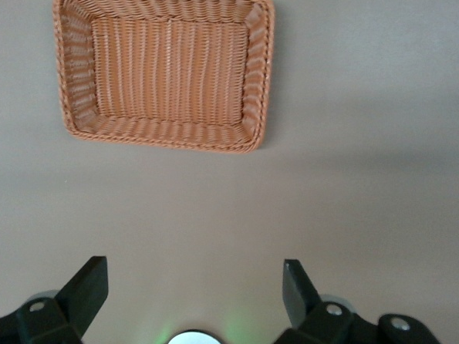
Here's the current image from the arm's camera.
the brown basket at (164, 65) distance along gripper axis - 0.38 metres
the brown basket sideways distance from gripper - 0.08 metres left
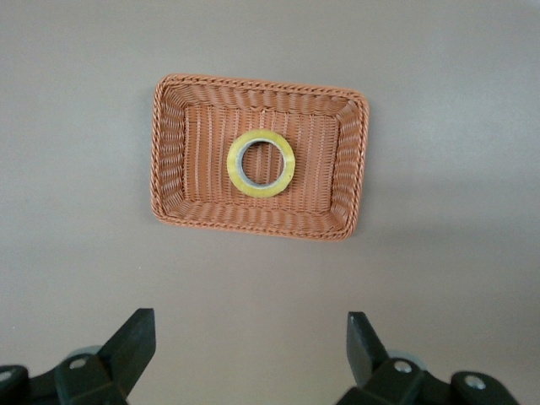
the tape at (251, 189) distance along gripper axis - 0.40 metres
